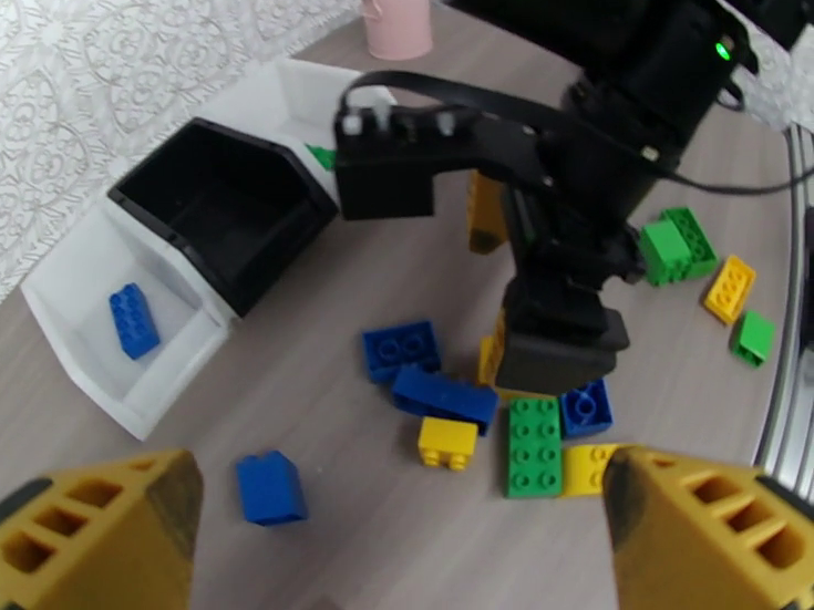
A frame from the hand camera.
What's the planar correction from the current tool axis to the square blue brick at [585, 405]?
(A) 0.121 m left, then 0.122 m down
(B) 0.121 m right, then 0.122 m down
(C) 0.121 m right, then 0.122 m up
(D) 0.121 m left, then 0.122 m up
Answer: (B) 0.121 m right, then 0.122 m down
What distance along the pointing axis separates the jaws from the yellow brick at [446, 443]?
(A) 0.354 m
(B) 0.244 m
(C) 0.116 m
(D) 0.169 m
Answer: (C) 0.116 m
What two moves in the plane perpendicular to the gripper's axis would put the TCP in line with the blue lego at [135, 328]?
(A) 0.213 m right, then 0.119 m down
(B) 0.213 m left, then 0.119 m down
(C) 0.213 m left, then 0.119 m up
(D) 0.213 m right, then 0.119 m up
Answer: (B) 0.213 m left, then 0.119 m down
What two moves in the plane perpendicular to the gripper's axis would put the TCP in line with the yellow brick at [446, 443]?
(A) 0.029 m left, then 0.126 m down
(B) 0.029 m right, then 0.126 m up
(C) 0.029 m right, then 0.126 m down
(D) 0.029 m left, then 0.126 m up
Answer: (C) 0.029 m right, then 0.126 m down
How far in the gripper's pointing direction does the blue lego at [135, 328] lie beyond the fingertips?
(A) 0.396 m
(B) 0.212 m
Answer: (B) 0.212 m
